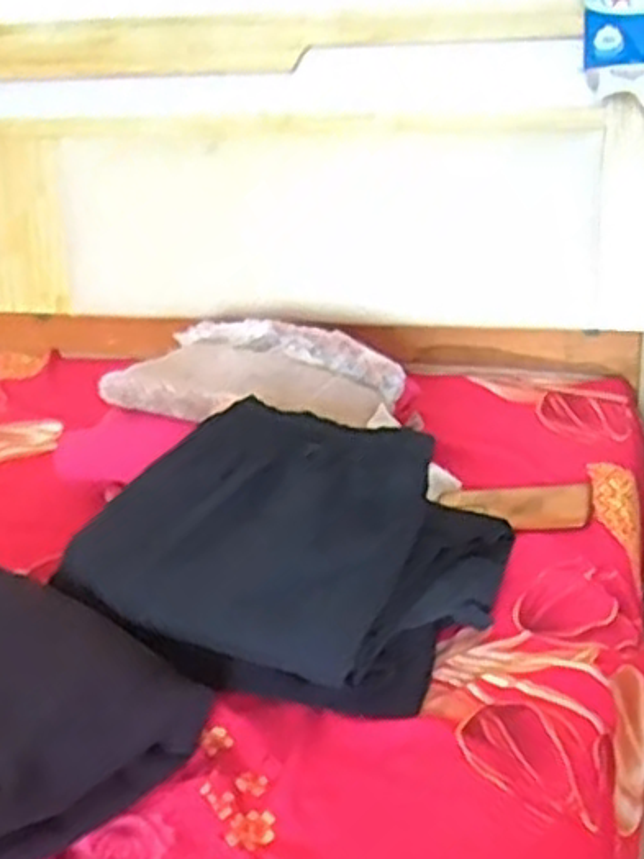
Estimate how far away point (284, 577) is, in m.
0.793
